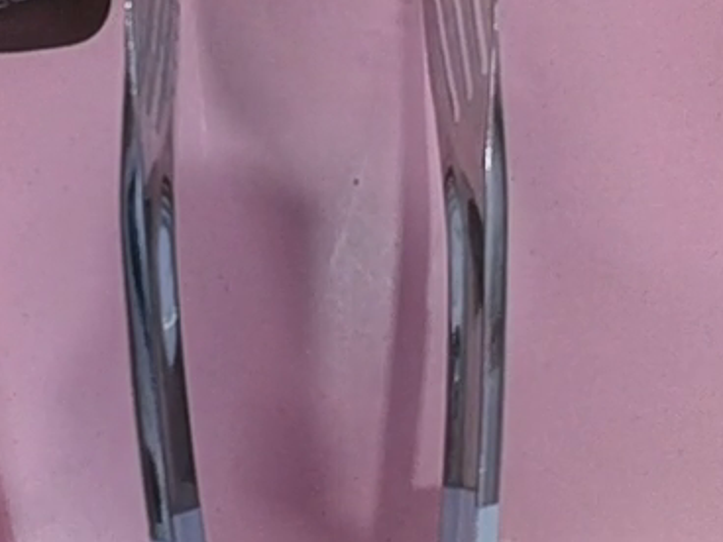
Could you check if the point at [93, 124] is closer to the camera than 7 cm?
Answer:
No.
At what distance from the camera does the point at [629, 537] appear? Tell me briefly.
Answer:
13.0 cm or so.
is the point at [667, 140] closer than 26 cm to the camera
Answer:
Yes.
